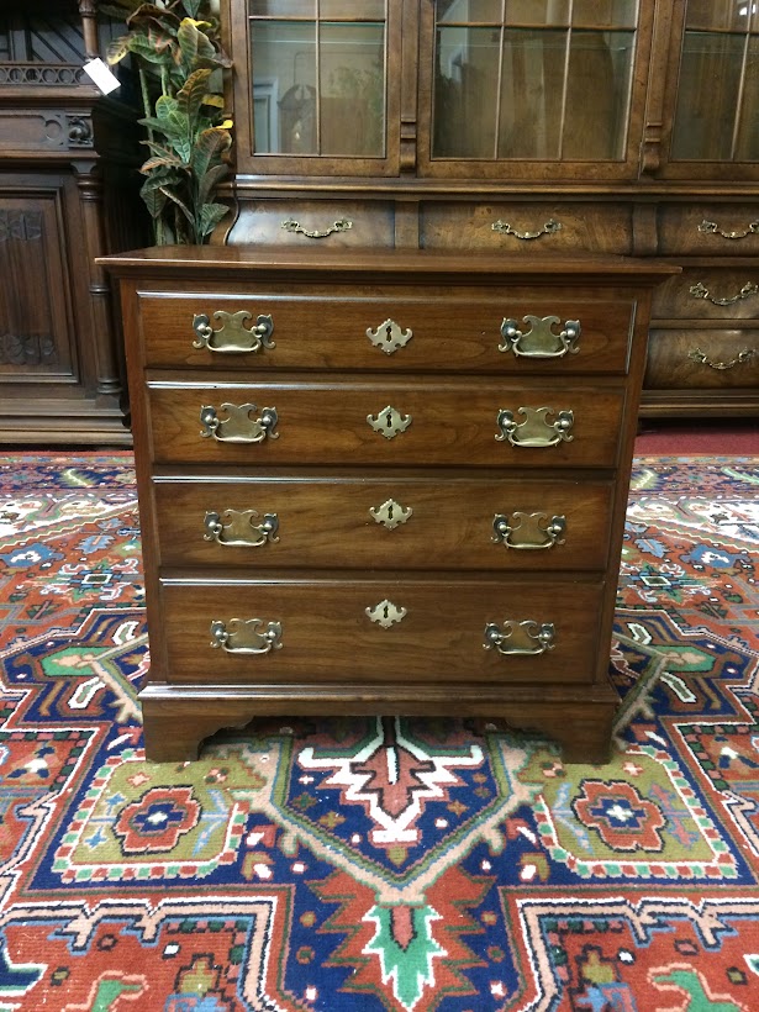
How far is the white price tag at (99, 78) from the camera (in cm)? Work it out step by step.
Edges: (88, 59), (114, 91)
Actual span ~ 14.2 cm
Apparent span = sqrt((114 - 88)**2 + (91 - 59)**2) = 41 px
Focal length ~ 820 px
Depth = focal length * actual span / apparent span = 820 * 14.2 / 41 = 284.0 cm
